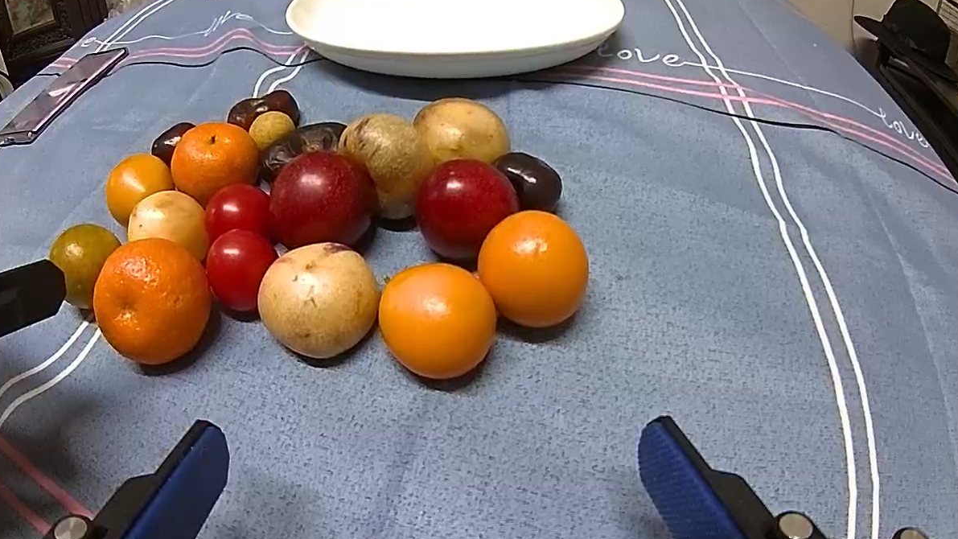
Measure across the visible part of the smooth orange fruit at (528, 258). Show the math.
True span ≈ 3.7 cm
Opposite edges: (505, 219), (565, 319)
Span in pixels = √((565 - 505)² + (319 - 219)²) = 117 px
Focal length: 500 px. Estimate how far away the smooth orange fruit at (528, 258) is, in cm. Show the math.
Distance = focal length × true span / span in pixels = 500 × 3.7 / 117 = 15.8 cm
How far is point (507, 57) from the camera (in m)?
0.25
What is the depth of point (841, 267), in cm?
17.3
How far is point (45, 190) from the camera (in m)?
0.25
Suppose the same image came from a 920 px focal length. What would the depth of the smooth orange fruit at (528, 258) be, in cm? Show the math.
Distance = focal length × true span / span in pixels = 920 × 3.7 / 117 = 29.1 cm
